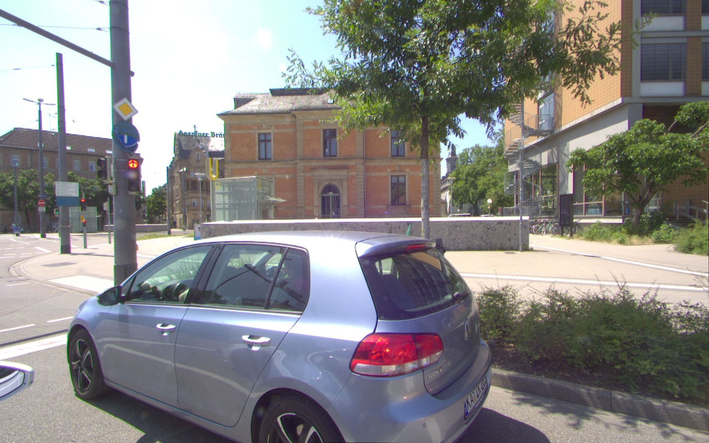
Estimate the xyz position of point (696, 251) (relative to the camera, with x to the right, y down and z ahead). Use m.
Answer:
(12.17, 0.80, 12.91)

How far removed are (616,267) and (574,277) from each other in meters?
2.85

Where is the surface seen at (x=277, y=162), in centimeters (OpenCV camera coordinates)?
(-713, -585, 3344)

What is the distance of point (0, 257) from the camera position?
56.4 feet

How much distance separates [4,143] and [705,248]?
96.3 meters

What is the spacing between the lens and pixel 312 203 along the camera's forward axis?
32.8 meters

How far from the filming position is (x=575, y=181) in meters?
26.0

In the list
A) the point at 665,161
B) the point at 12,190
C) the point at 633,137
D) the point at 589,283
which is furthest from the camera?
the point at 12,190

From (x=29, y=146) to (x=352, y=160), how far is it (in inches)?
2885

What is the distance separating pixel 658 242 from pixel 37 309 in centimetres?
2207

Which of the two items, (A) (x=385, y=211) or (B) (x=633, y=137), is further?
(A) (x=385, y=211)

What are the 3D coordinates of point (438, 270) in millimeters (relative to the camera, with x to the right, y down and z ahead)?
(654, 319, 2847)

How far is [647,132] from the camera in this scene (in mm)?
18675

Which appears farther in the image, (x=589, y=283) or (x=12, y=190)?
(x=12, y=190)

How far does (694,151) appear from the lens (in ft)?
54.3

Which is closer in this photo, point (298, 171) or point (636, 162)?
point (636, 162)

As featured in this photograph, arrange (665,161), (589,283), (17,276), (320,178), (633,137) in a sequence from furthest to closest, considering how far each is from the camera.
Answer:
(320,178) → (633,137) → (665,161) → (17,276) → (589,283)

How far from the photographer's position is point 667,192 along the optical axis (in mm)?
19035

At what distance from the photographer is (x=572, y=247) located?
16887mm

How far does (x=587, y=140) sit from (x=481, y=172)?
5598 centimetres

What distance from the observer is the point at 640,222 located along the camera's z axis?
19582mm

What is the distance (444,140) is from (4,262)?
1953cm

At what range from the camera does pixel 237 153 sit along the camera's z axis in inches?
1333
